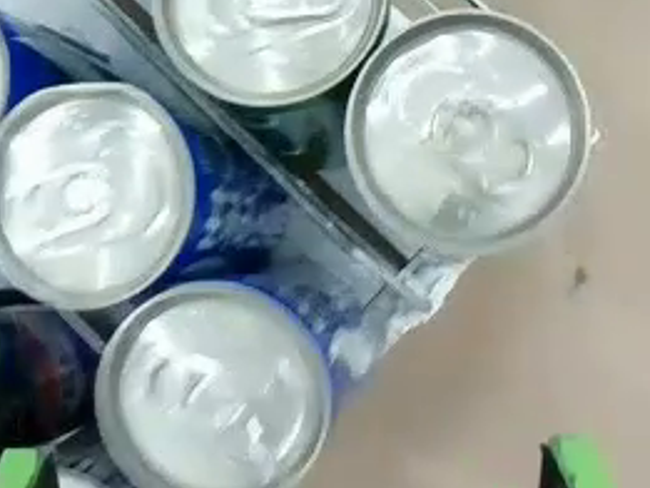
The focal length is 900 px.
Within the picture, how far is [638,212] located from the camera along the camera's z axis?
320mm

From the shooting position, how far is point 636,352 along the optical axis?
0.322 m

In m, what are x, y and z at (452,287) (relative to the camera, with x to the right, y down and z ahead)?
(0.047, 0.016, 0.328)

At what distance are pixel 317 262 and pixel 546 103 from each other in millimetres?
156

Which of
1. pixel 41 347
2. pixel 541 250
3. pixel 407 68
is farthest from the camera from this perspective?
pixel 541 250

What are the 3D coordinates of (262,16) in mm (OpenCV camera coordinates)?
(-13, -49, 190)

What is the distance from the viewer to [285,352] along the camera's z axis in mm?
192

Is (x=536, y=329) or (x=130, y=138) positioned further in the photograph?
(x=536, y=329)

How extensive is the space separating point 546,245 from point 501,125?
0.483 ft

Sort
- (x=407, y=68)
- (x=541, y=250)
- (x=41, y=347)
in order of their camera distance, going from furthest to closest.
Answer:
(x=541, y=250) > (x=41, y=347) > (x=407, y=68)

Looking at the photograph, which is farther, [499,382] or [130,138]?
[499,382]

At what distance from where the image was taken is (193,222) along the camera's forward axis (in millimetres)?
199

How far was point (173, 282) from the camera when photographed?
0.206 meters

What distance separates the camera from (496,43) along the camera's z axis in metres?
0.185

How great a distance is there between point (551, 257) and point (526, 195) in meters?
0.144

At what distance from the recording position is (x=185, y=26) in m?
0.192

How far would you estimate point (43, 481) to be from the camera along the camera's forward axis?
0.449 feet

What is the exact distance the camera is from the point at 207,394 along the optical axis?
194mm

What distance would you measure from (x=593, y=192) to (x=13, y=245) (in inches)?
8.32

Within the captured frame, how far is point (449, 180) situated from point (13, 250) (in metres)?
0.100

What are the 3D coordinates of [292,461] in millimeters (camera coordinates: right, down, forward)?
(-7, 48, 195)

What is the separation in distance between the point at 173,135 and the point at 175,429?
65 millimetres

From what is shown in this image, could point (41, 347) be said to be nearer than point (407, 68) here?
No
